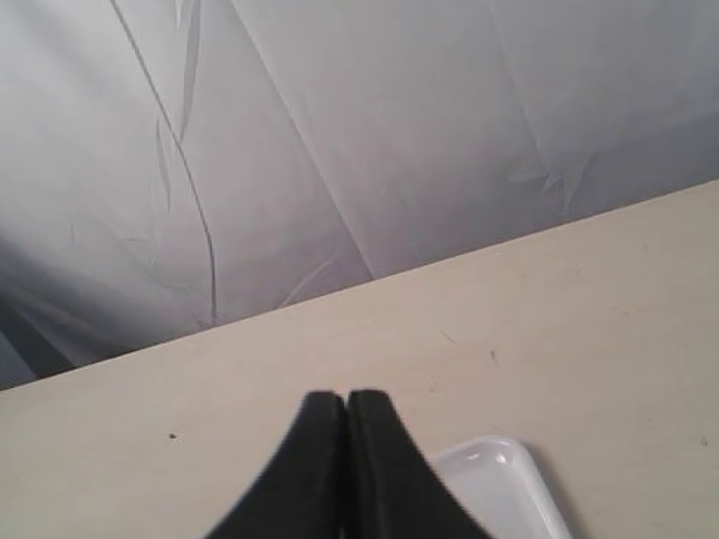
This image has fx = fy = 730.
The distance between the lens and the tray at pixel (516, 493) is 47.5 cm.
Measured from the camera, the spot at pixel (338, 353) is 70.2 cm away.
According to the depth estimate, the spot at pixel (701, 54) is 73.5 cm from the camera.
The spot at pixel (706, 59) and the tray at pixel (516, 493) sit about 50.5 cm from each other.
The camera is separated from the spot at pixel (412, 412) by 58.5 cm.
